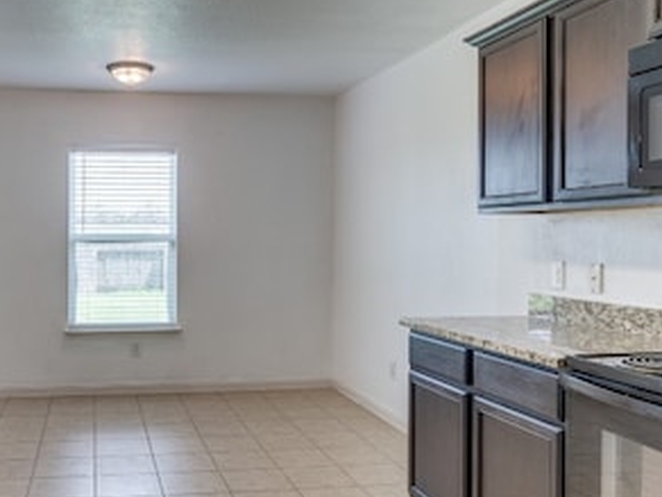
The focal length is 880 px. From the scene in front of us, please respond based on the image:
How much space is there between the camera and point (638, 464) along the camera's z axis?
7.17 feet

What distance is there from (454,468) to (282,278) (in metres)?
4.09

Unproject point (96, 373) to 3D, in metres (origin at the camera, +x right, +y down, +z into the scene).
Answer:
(-1.88, 1.00, 6.95)

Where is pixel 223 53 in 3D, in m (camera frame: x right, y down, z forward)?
(-0.68, -1.22, 5.51)

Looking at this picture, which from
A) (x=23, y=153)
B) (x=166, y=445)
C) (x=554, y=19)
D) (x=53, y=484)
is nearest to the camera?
(x=554, y=19)

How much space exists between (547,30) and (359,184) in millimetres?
3517

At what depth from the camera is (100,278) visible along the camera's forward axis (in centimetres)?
702

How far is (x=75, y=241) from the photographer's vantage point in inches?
273

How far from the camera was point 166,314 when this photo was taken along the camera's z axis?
7.13 metres

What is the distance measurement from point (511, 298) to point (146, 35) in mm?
2519

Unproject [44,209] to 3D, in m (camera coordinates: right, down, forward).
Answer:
(-2.26, -0.30, 6.85)

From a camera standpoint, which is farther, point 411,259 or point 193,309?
point 193,309

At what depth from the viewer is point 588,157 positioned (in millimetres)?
3039

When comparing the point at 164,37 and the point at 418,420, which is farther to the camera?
the point at 164,37

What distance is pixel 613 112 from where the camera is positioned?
290cm

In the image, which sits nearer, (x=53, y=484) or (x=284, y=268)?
(x=53, y=484)

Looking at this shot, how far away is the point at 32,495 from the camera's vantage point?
4.13 m

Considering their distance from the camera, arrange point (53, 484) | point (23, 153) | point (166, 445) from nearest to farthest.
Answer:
point (53, 484), point (166, 445), point (23, 153)

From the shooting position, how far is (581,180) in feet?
10.1

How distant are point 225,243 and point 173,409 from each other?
149 cm

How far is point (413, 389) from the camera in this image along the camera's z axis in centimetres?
378

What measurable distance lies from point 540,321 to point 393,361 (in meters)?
2.30

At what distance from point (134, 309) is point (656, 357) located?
5.25 m
